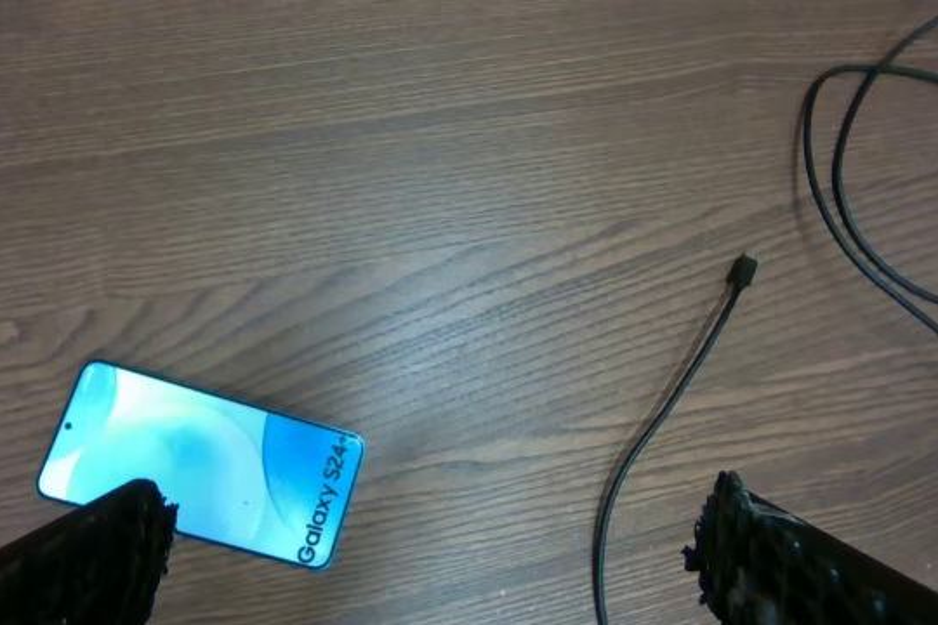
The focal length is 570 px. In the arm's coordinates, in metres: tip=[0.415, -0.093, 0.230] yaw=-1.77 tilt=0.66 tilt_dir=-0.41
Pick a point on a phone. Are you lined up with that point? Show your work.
Phone: at (254, 467)
Spot straight below the gripper: (373, 446)
Gap right in the picture ≈ -0.064 m
Gap up in the picture ≈ -0.011 m
Picture right, in the arm's axes = (cos(yaw), sin(yaw)) = (cos(-1.77), sin(-1.77)) = (-0.198, -0.980)
Picture up, in the arm's axes = (-sin(yaw), cos(yaw)) = (0.980, -0.198)
Move = gap right · picture right + gap up · picture up = -0.064 · (-0.198, -0.980) + (-0.011) · (0.980, -0.198) = (0.002, 0.065) m
Target = tip + move = (0.415, -0.093) + (0.002, 0.065) = (0.417, -0.028) m
Length of the move = √(0.002² + 0.065²) = 0.065 m
Lined up (within 0.02 m)? 0.065 ≥ 0.02, so no
